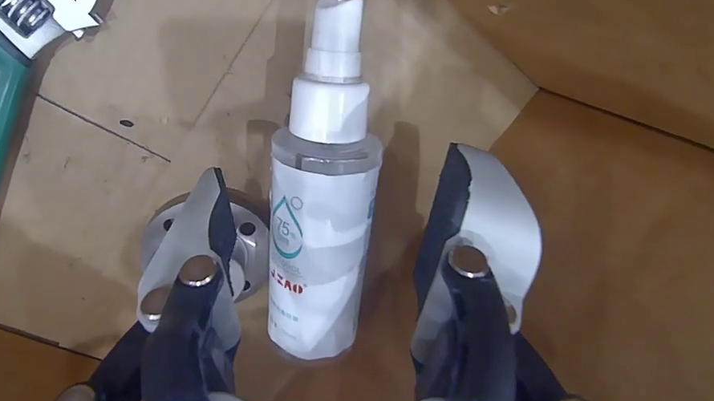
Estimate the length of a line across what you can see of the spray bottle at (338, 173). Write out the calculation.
Physical span ≈ 3.1 cm
Edge pixels: (272, 172), (377, 175)
Apparent span = √((377 − 272)² + (175 − 172)²) = 105 px
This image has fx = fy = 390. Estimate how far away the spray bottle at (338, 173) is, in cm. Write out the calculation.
Depth = focal length × physical span ÷ apparent span = 390 × 3.1 ÷ 105 = 11.5 cm
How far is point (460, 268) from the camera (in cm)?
8.4
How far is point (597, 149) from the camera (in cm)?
12.9
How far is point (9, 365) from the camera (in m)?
0.158
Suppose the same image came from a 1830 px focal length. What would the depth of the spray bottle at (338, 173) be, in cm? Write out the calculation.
Depth = focal length × physical span ÷ apparent span = 1830 × 3.1 ÷ 105 = 54.0 cm
